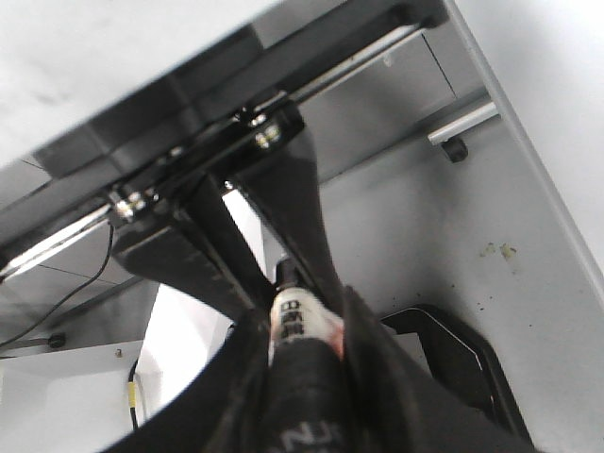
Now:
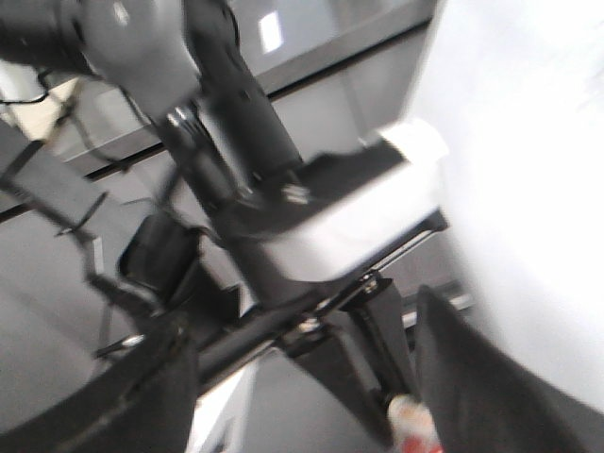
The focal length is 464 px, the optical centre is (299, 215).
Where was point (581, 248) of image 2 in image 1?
out of view
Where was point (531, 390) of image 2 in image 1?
on the gripper
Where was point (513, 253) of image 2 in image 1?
[545, 20]
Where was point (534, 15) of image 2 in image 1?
out of view
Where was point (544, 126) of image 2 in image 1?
out of view
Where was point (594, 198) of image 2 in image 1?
out of view
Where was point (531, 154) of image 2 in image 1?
out of view
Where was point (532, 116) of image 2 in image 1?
out of view
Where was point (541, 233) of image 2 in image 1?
out of view
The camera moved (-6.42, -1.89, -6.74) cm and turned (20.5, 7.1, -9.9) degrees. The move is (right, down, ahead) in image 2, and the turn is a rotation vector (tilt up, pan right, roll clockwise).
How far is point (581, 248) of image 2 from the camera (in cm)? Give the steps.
Same point in image 1: out of view, so can't triangulate
Depth by eye ≈ 39.0 cm
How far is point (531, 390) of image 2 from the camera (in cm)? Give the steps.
Same point in image 1: it moves with the camera, so can't triangulate
Depth by eye ≈ 7.5 cm
